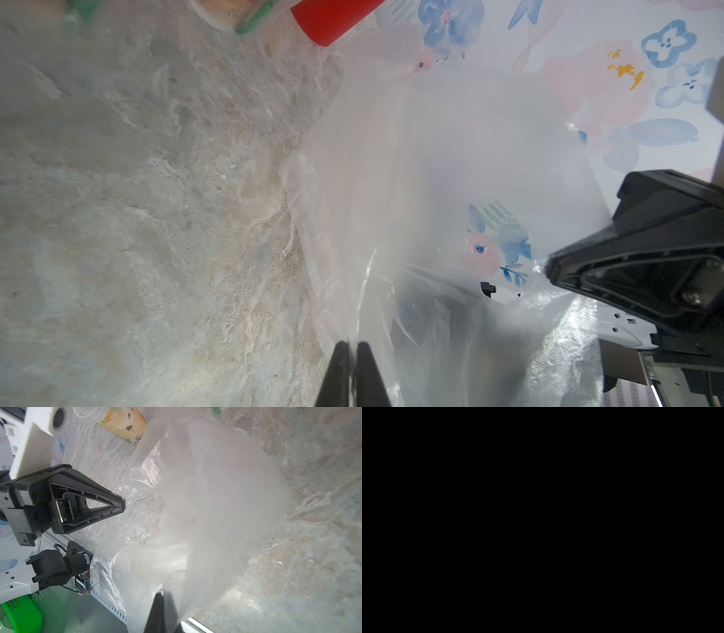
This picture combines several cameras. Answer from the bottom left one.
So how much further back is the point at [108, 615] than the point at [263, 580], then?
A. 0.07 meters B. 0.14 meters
B
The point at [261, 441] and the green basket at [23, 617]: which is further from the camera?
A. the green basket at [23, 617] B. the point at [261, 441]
A
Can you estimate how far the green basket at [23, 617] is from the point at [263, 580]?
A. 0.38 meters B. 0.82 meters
B
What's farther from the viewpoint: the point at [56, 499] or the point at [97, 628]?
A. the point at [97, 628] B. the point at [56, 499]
A
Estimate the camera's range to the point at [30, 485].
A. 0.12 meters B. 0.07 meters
A
